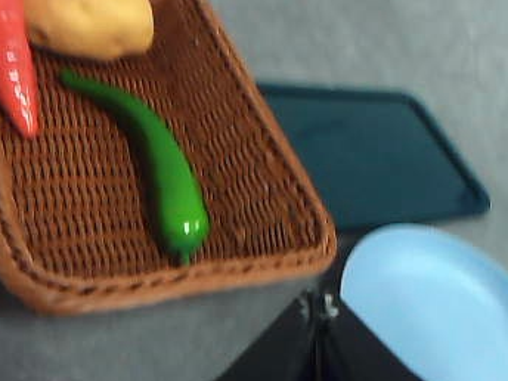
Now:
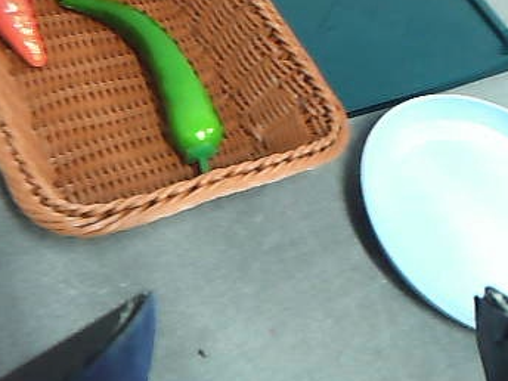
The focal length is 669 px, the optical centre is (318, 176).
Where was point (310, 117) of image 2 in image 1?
[299, 227]
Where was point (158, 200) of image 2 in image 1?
[142, 285]
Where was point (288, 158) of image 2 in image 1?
[277, 263]
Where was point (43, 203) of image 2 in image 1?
[20, 269]
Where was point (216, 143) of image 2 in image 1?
[200, 239]
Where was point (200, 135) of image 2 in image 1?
[185, 228]
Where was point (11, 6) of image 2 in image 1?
[14, 75]
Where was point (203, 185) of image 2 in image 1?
[189, 276]
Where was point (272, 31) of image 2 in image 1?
[269, 140]
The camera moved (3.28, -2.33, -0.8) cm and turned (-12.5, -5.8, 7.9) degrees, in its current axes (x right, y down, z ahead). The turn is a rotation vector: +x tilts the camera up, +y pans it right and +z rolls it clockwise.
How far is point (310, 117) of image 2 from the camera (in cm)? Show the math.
Match in image 1: (299, 227)
Lens distortion: small
Corrected for the turn = (299, 227) rotated by (12.5, 5.8, -7.9) degrees = (364, 78)
Shift in x = 364 - 310 = 54 px
Pixels from centre = 364 - 318 = 46 px
Depth = (focal length × move right - pixels from centre × move ahead) / shift = (669 × 3.28 - 46 × (-0.8)) / 54 = (2194.32 - (-36.8)) / 54 = 2231.12 / 54 = 41.3 cm
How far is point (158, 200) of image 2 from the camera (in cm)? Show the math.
Match in image 1: (142, 285)
Lens distortion: small
Corrected for the turn = (142, 285) rotated by (12.5, 5.8, -7.9) degrees = (221, 155)
Shift in x = 221 - 158 = 63 px
Pixels from centre = 221 - 318 = -97 px
Depth = (focal length × move right - pixels from centre × move ahead) / shift = (669 × 3.28 - (-97) × (-0.8)) / 63 = (2194.32 - 77.6) / 63 = 2116.72 / 63 = 33.6 cm
